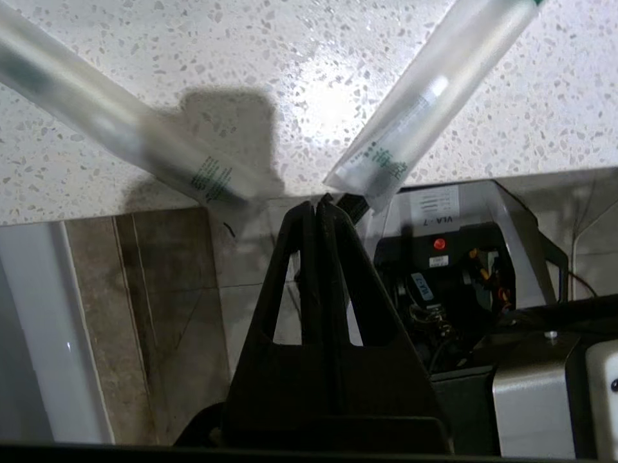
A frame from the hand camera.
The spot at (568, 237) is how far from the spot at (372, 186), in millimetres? The segment joining the spot at (372, 186) and the spot at (568, 237) has a length of 1155 millimetres.
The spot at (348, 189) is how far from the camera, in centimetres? The spot at (348, 189) sits 23.4 centimetres from the camera.
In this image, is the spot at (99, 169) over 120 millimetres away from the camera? yes
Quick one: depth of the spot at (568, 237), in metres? Relative to the camera, the spot at (568, 237) sits at a depth of 1.174 metres.
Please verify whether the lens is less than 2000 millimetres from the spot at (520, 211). yes
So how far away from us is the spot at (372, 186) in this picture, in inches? The spot at (372, 186) has a depth from the camera of 9.0 inches.
